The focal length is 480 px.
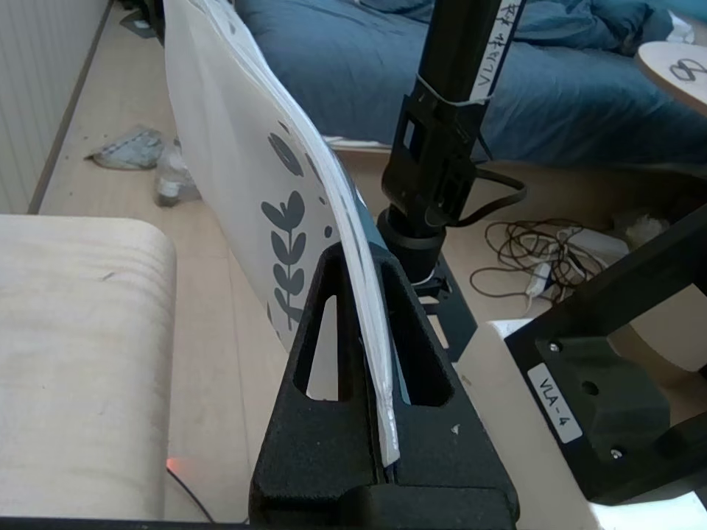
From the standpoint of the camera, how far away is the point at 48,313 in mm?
310

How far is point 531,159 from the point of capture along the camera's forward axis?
5.469ft

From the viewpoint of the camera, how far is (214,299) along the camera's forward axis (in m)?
1.343

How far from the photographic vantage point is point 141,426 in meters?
0.275

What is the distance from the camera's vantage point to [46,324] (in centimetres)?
30.2

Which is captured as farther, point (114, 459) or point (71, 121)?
point (71, 121)

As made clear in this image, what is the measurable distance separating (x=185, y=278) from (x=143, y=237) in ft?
3.309

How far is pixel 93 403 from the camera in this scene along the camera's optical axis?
0.890 feet

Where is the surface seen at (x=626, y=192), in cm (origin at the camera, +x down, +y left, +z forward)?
(-28.4, -106.4, 197.2)

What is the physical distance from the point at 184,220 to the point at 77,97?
140.2cm

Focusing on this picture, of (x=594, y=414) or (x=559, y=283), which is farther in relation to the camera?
(x=559, y=283)

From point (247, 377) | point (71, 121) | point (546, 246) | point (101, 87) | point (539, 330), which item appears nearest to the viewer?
point (539, 330)

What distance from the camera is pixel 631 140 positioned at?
1707mm

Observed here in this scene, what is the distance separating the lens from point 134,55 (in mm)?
2899

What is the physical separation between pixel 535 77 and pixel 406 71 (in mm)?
393

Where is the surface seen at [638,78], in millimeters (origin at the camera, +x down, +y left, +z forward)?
(-595, -905, 1610)

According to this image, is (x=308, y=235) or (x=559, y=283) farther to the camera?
(x=559, y=283)

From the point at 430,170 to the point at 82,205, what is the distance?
1.744 m

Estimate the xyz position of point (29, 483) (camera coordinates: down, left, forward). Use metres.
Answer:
(0.112, 0.164, 0.231)

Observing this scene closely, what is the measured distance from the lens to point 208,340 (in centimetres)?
123.4

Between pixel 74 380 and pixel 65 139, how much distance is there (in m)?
2.251

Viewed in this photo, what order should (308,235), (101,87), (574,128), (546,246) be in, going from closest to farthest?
(308,235), (574,128), (546,246), (101,87)

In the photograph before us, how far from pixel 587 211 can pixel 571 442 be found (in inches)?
78.22
